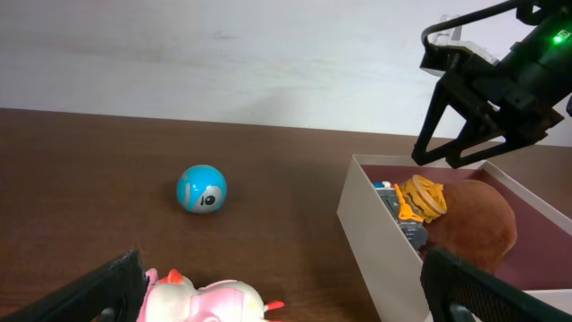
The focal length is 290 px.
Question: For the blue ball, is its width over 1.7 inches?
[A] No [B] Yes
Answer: B

